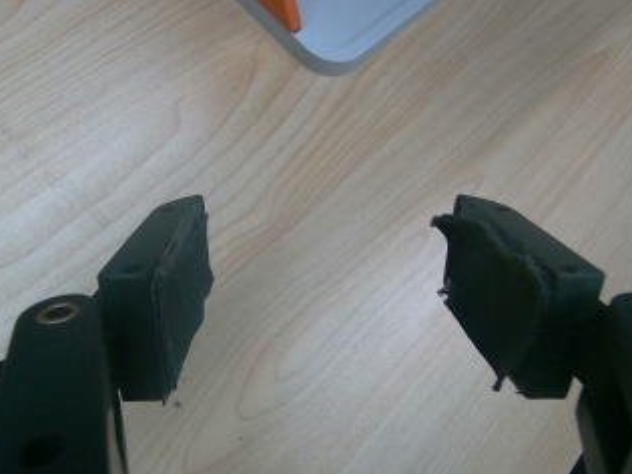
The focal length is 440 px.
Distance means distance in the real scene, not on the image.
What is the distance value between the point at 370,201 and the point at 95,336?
0.17 meters

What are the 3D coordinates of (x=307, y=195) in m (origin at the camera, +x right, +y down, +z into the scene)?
(-0.004, -0.020, 0.215)

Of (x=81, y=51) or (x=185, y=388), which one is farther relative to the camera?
(x=81, y=51)

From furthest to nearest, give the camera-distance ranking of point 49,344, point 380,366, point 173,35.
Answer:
point 173,35 → point 380,366 → point 49,344

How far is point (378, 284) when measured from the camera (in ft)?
0.69

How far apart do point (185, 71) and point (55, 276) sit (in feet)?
0.38

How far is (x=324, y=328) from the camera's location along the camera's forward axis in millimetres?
199

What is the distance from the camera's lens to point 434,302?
21.5cm

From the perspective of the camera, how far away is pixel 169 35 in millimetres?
221

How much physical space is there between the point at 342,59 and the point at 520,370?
19.1 centimetres

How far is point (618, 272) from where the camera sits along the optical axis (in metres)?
0.25

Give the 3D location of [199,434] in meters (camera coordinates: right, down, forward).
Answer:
(-0.048, 0.081, 0.175)

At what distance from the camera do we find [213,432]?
17.7cm

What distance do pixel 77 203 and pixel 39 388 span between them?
0.503 feet

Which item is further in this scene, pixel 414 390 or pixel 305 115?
pixel 305 115

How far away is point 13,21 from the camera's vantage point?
0.669ft

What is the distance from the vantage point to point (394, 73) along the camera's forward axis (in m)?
0.25

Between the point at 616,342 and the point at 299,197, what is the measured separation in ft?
0.53

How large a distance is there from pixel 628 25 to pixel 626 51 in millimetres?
23

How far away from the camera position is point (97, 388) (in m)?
0.06

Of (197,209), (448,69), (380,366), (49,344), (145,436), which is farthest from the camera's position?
(448,69)

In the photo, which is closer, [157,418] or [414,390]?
[157,418]

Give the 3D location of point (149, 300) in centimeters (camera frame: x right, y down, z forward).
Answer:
(-2.9, 1.1, 7.4)
